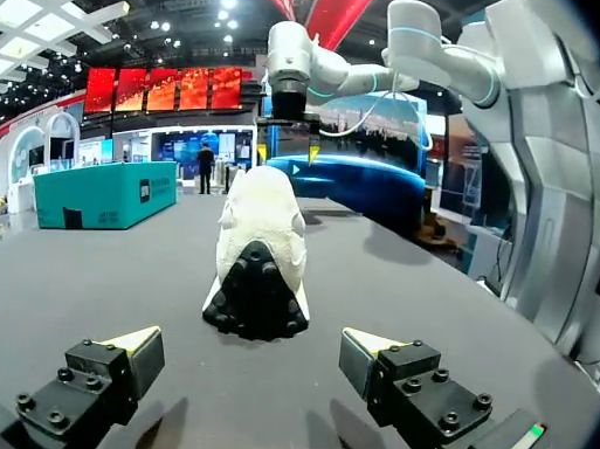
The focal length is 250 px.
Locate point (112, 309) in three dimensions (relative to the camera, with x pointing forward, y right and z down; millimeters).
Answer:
(172, -172, 78)

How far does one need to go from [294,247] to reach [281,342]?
75 mm

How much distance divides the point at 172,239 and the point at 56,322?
0.277m

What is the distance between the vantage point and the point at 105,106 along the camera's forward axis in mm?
4361

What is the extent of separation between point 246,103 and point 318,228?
603.5 cm

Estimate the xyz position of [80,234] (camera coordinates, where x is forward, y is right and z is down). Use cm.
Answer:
(36.4, -45.1, 1.2)

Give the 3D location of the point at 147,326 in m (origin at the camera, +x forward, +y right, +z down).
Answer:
(0.163, -0.123, 0.084)

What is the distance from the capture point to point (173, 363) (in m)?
0.133

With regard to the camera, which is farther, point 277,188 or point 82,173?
point 82,173

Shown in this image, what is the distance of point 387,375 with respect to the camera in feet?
0.224

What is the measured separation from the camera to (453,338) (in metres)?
0.185

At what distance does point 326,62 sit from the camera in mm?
508

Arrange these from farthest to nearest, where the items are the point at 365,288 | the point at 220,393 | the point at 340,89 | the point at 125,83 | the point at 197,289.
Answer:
the point at 125,83, the point at 340,89, the point at 365,288, the point at 197,289, the point at 220,393

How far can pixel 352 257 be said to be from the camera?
38.5cm

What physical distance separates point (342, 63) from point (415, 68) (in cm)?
19.9

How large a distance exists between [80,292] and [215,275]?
167 millimetres

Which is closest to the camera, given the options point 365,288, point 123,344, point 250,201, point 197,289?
point 123,344

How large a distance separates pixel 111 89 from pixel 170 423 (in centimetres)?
721.6

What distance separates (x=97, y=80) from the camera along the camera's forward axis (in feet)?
13.142

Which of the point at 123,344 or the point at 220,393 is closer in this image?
the point at 123,344

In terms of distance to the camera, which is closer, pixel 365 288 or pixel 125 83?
pixel 365 288

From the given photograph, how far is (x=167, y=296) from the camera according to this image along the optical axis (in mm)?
216

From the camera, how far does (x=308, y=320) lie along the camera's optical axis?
19.9cm
